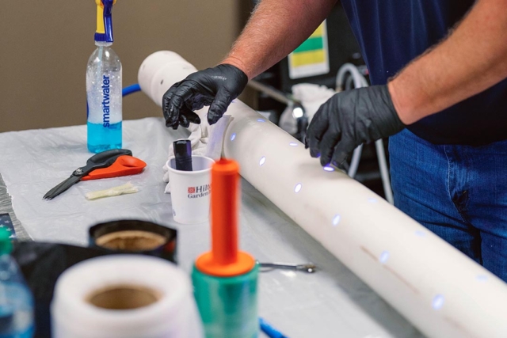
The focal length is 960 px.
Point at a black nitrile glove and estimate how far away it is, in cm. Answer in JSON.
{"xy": [351, 123], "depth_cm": 150.7}
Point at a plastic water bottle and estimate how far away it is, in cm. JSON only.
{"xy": [104, 99], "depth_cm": 185.1}
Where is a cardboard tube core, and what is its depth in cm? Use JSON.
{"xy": [123, 297], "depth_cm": 108.8}
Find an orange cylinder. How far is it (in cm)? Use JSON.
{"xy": [224, 225], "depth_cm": 115.6}
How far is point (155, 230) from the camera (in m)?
1.247
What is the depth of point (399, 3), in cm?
170.8
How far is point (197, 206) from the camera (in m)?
1.562
